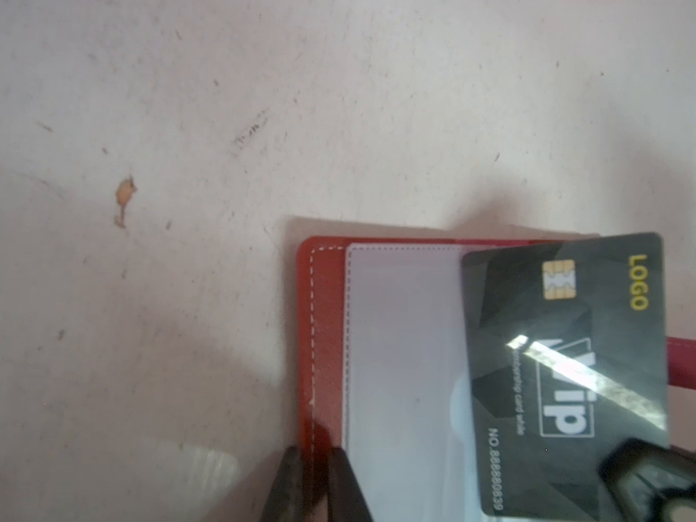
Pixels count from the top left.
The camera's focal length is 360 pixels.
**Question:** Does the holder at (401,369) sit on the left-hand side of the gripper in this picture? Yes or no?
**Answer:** no

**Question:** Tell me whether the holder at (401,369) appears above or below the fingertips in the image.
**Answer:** above

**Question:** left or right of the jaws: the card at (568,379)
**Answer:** right

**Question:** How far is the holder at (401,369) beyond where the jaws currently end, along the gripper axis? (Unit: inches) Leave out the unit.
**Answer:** 0.8

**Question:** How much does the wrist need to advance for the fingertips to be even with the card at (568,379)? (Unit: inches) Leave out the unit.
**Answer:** 0.9

